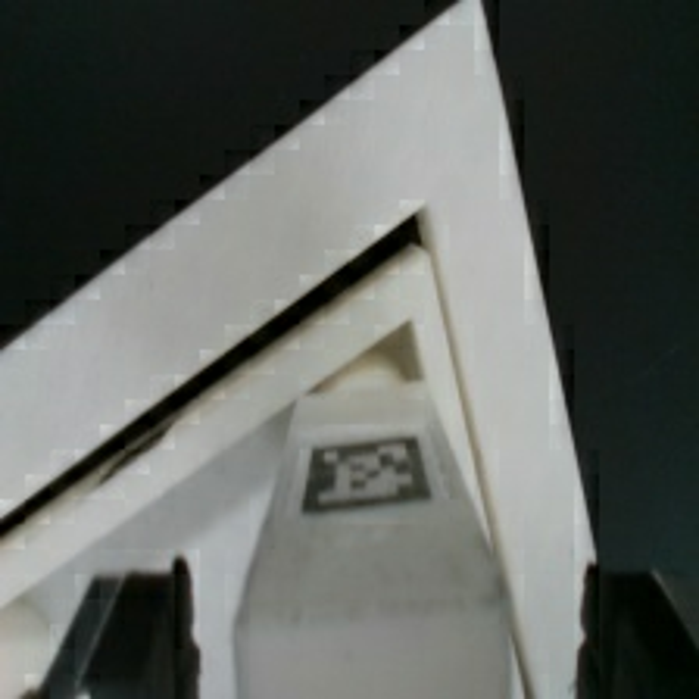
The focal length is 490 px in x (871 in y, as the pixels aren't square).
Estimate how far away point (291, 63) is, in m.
0.13
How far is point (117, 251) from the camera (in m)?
0.14
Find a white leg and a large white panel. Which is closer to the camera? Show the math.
White leg: pixel (369, 516), depth ≈ 7.3 cm
Large white panel: pixel (188, 360), depth ≈ 11.1 cm
Comparison: 7.3 < 11.1
Closer to the camera: white leg
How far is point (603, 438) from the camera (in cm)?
14.3
